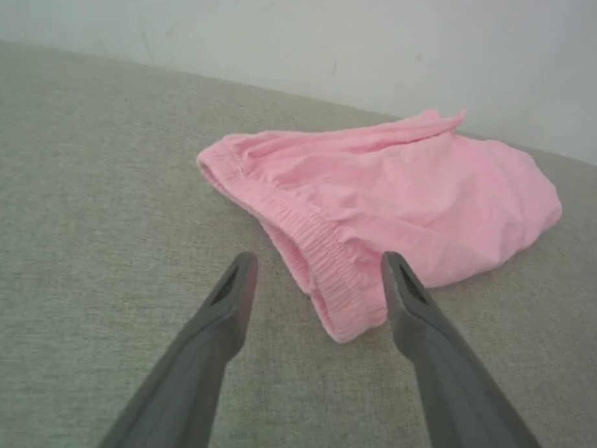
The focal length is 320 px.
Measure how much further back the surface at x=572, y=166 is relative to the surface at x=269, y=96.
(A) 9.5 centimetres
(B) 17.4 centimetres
A
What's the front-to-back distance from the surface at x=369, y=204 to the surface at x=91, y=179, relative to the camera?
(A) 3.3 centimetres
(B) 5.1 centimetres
A
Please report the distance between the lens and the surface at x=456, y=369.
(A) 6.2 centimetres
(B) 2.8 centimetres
A
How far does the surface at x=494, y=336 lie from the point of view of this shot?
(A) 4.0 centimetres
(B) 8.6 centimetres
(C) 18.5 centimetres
C
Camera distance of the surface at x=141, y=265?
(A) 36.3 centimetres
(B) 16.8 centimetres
B
